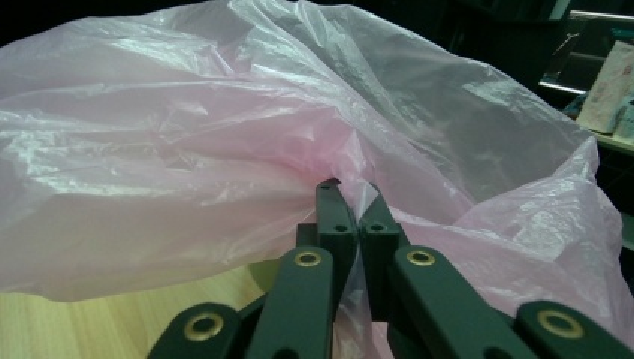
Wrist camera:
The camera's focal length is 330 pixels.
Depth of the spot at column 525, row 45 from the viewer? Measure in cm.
It's 161 cm away.
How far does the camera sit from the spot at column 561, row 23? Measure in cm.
152 cm or so.
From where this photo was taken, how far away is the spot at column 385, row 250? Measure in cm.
It's roughly 8 cm from the lens.
